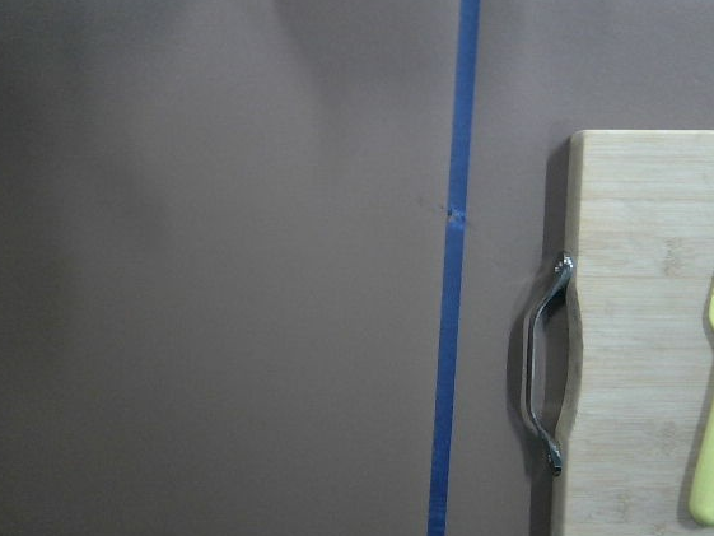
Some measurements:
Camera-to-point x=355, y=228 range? 307 mm
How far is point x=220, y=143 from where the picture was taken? 301 mm
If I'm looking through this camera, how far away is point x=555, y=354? 314 mm
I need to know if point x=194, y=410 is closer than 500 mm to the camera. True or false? True
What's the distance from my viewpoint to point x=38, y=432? 314 mm
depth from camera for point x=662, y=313 297 mm
